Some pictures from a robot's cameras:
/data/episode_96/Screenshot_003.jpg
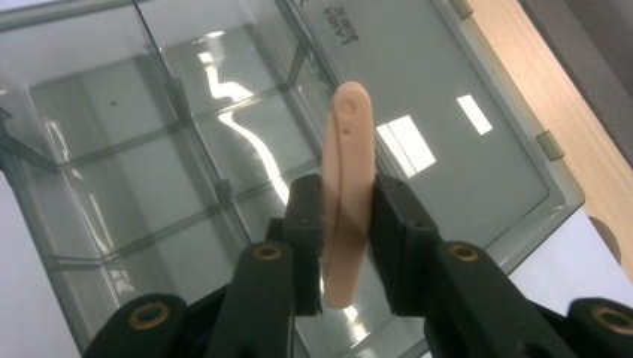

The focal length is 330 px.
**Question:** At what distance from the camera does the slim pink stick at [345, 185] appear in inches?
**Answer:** About 3.4 inches

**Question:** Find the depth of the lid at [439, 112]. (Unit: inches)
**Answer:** About 8.2 inches

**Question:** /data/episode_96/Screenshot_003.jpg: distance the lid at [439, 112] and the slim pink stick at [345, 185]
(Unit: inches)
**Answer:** About 5.9 inches

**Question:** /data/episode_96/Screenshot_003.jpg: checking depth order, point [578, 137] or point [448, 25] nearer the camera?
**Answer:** Point [448, 25]

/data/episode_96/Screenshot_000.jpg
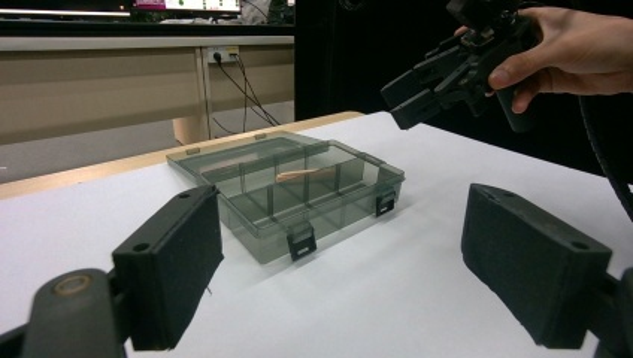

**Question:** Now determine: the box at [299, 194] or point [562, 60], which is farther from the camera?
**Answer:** The box at [299, 194]

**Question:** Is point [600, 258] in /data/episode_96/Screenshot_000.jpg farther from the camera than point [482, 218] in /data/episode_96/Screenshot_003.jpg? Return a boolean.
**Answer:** False

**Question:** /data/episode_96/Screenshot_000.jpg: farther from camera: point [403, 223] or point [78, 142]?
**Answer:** Point [78, 142]

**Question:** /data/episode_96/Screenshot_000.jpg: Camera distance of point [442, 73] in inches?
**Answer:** About 13.1 inches

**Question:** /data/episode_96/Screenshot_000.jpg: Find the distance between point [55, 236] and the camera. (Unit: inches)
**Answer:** About 12.3 inches

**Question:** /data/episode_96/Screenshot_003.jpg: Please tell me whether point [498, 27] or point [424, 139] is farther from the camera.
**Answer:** Point [498, 27]

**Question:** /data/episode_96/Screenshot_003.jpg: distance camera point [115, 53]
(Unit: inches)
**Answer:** About 6.7 inches

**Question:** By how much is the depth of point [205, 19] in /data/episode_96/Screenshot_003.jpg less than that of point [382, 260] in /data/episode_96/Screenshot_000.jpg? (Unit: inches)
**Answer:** 4.7 inches

